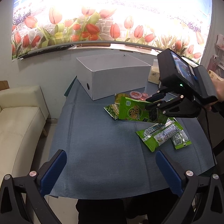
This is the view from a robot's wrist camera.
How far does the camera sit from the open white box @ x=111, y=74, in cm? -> About 37.4 centimeters
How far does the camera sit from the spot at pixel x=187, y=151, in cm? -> About 27.6 centimeters
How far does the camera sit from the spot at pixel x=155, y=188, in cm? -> About 20.1 centimeters
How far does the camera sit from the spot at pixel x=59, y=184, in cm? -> About 18.9 centimeters
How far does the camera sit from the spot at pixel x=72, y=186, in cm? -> About 19.3 centimeters
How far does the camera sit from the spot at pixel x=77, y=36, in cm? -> About 50.1 centimeters
